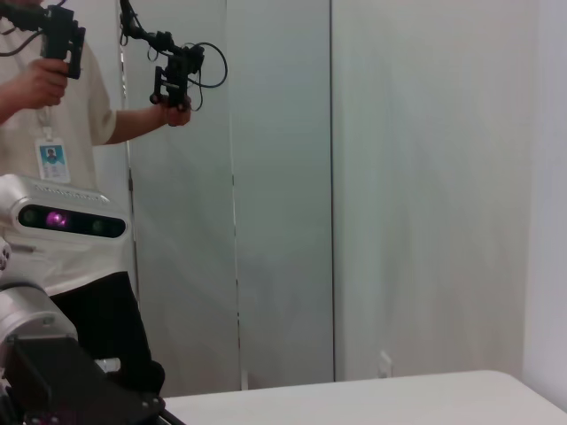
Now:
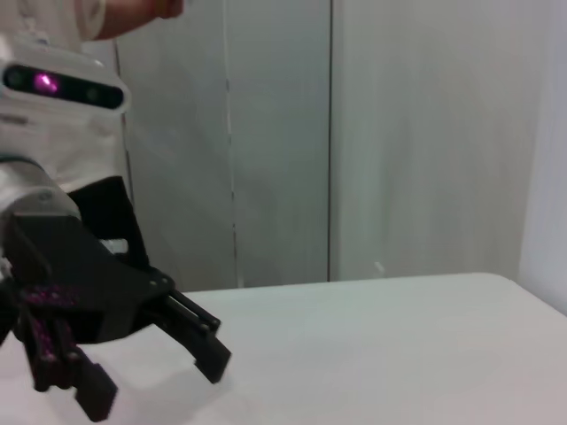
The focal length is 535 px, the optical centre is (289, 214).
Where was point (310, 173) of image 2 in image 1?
[313, 260]
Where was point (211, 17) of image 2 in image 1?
[216, 115]
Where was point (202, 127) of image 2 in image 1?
[206, 217]
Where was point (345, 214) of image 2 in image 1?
[349, 301]
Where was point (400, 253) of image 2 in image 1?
[406, 343]
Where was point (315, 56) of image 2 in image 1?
[315, 148]
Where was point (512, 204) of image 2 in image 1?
[512, 296]
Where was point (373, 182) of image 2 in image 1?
[375, 270]
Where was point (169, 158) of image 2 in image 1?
[174, 247]
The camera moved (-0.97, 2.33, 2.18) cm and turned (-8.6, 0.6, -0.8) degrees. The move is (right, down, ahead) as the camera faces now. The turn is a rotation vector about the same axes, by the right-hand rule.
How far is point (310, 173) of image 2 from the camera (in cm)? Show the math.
Same point in image 1: (313, 260)
Lens distortion: small
With the camera's turn undone = (313, 260) rotated by (8.6, -0.6, 0.8) degrees = (307, 180)
Shift in y = 180 - 173 = 7 px, too small to triangulate
Depth: about 209.7 cm
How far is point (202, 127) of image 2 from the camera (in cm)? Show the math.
Same point in image 1: (206, 217)
Lens distortion: small
With the camera's turn undone = (206, 217) rotated by (8.6, -0.6, 0.8) degrees = (200, 135)
Shift in y = 135 - 127 = 8 px, too small to triangulate
Depth: about 200.7 cm
